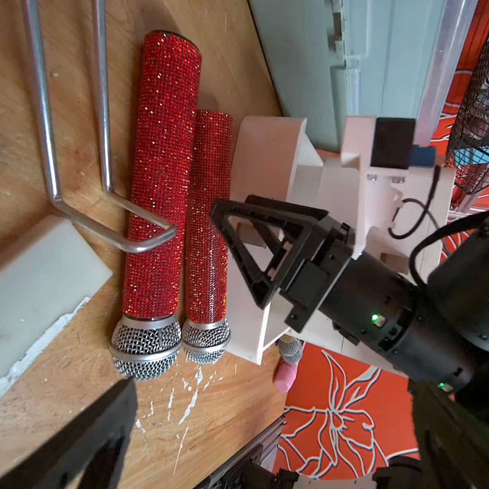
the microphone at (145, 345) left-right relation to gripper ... Left
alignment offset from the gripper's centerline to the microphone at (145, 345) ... Left 3.5in and down 2.5in
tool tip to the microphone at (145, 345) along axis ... 3.1in
